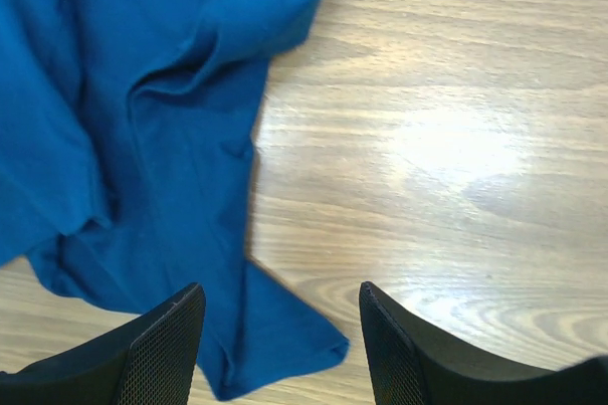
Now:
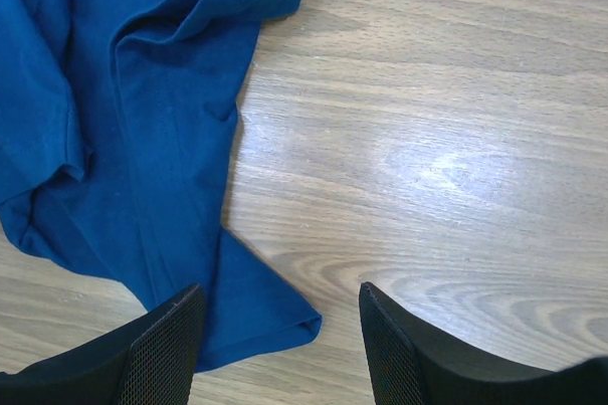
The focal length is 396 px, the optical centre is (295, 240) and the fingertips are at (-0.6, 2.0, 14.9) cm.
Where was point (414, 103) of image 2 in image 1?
[429, 126]
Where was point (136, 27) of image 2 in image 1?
[150, 78]
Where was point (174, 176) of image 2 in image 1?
[195, 214]
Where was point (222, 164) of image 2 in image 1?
[241, 199]
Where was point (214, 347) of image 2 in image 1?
[247, 372]
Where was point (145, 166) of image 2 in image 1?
[166, 206]
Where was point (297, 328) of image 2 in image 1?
[326, 351]
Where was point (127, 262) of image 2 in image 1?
[156, 300]
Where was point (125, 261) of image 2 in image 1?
[154, 298]
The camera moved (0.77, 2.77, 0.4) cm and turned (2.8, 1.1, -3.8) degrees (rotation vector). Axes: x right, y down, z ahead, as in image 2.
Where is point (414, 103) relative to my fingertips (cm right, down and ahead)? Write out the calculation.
Match in image 1: (429, 126)
Lens distortion: small
With the camera's turn undone = (429, 126) rotated by (-2.8, -1.1, 3.8) degrees = (425, 156)
Shift in y = 156 - 103 = 53 px
Pixels from centre = 156 - 240 = -84 px
Depth = (focal length * move down - pixels from centre * move ahead) / shift = (396 * 2.77 - (-84) * 0.4) / 53 = (1096.92 - (-33.6)) / 53 = 1130.52 / 53 = 21.3 cm
Right of the camera = (x - centre x) * depth / focal length = (414 - 295) * 21.3 / 396 = 6.4 cm
Down from the camera = (y - centre y) * depth / focal length = (103 - 240) * 21.3 / 396 = -7.4 cm
Offset = (right, down, depth) - fingertips = (6.4, -7.4, 21.3) - (-0.6, 2.0, 14.9) = (7.0, -9.4, 6.4) cm
If I closed now, would that point be between the fingertips? no
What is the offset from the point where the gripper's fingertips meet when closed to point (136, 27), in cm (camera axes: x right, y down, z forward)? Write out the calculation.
Match in image 1: (150, 78)
Lens distortion: small
With the camera's turn undone = (150, 78) rotated by (-2.8, -1.1, 3.8) degrees = (155, 90)
Shift in y = 90 - 27 = 63 px
Pixels from centre = 90 - 240 = -150 px
Depth = (focal length * move down - pixels from centre * move ahead) / shift = (396 * 2.77 - (-150) * 0.4) / 63 = (1096.92 - (-60)) / 63 = 1156.92 / 63 = 18.4 cm
Right of the camera ≈ -7.5 cm
Down from the camera ≈ -10.0 cm
Offset = (right, down, depth) - fingertips = (-7.5, -10.0, 18.4) - (-0.6, 2.0, 14.9) = (-6.9, -12.0, 3.5) cm
If I closed now, would that point be between the fingertips? no
